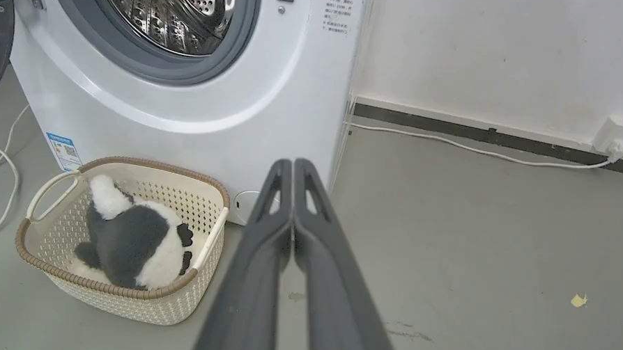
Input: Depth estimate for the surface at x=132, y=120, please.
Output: Roughly 0.562m.
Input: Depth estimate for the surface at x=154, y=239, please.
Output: Roughly 0.534m.
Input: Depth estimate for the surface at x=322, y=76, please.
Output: Roughly 0.425m.
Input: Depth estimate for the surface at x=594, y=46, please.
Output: Roughly 0.795m.
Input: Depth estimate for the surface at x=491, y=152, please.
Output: Roughly 0.983m.
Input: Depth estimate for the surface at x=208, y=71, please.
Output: Roughly 0.482m.
